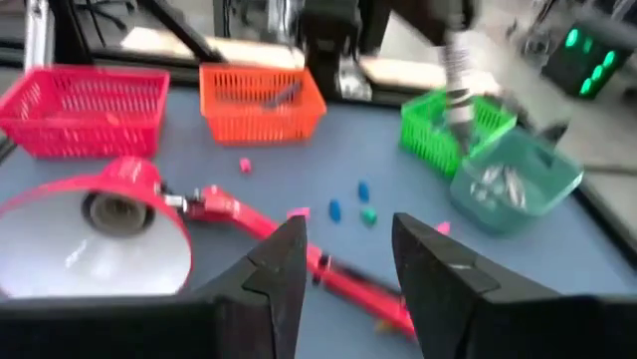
What's the distance to the surface at (x=614, y=283) from the camera position? Use mm. No need to be exact. Reply in plain English. Answer: The scene depth at the surface at (x=614, y=283) is 358 mm.
What's the camera's distance to the surface at (x=550, y=119)? Use mm. No need to be exact. Reply in plain English. Answer: From where the picture was taken, the surface at (x=550, y=119) is about 2429 mm away.
Please verify whether the lens is less than 400 mm from the surface at (x=187, y=272). Reply YES or NO. Answer: YES
please estimate depth for the surface at (x=226, y=135)
Use mm. No need to be exact. Reply in plain English. Answer: Relative to the camera, the surface at (x=226, y=135) sits at a depth of 404 mm.
Need depth of the surface at (x=165, y=186) from the camera. Use mm. No need to be exact. Reply in plain English. Answer: Looking through the camera, the surface at (x=165, y=186) is about 325 mm away.
The surface at (x=558, y=216) — depth? Use mm. No need to be exact. Reply in plain English. Answer: Along the camera's viewing axis, the surface at (x=558, y=216) is 422 mm out.
Looking at this photo, what's the depth of the surface at (x=231, y=193)? Use mm. No need to be exact. Reply in plain English. Answer: The estimated depth of the surface at (x=231, y=193) from the camera is 362 mm.
